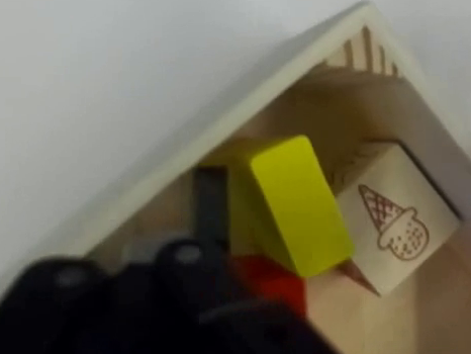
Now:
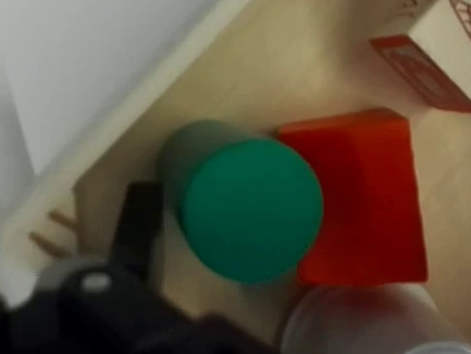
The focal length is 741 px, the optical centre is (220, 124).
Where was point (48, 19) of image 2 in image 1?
[28, 149]
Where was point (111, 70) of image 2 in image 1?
[74, 208]
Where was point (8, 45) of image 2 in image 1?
out of view
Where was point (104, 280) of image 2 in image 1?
on the gripper
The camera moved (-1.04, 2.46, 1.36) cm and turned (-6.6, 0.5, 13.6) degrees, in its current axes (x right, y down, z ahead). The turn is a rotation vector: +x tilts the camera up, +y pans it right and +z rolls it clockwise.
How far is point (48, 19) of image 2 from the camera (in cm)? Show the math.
Match in image 1: (28, 149)
Lens distortion: small
Corrected for the turn = (28, 149) rotated by (6.6, -0.5, -13.6) degrees = (22, 110)
Disparity in y = 110 − 19 = 91 px
Pixels from centre = 110 − 124 = -14 px
Depth = (focal length × move down − pixels from centre × move ahead) ÷ disparity = (741 × 2.46 − (-14) × 1.36) ÷ 91 = (1822.86 − (-19.04)) ÷ 91 = 1841.9 ÷ 91 = 20.2 cm
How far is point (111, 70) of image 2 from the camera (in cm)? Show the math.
Match in image 1: (74, 208)
Lens distortion: small
Corrected for the turn = (74, 208) rotated by (6.6, -0.5, -13.6) degrees = (82, 156)
Disparity in y = 156 − 70 = 86 px
Pixels from centre = 156 − 124 = 32 px
Depth = (focal length × move down − pixels from centre × move ahead) ÷ disparity = (741 × 2.46 − 32 × 1.36) ÷ 86 = (1822.86 − 43.52) ÷ 86 = 1779.34 ÷ 86 = 20.7 cm
